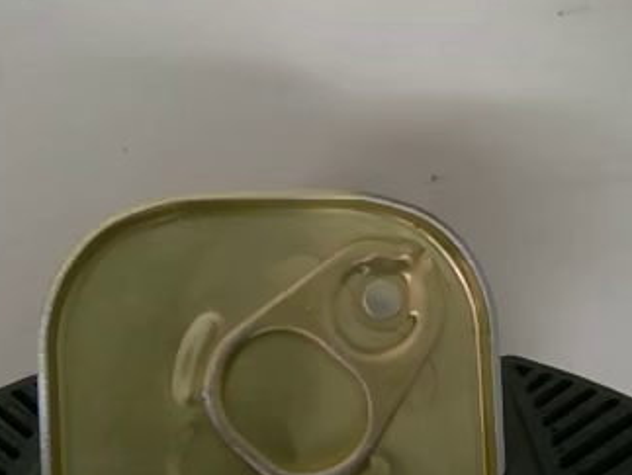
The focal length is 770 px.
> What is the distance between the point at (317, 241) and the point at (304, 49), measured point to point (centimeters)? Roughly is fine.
That's roughly 6 centimeters.
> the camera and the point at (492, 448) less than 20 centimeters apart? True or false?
true
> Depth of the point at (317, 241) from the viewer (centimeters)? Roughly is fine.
About 10 centimeters.
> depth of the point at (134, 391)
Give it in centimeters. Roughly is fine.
Roughly 9 centimeters.
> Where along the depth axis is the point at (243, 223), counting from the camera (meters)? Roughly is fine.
Estimated at 0.10 meters.
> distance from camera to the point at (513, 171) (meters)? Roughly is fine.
0.15 meters, roughly.
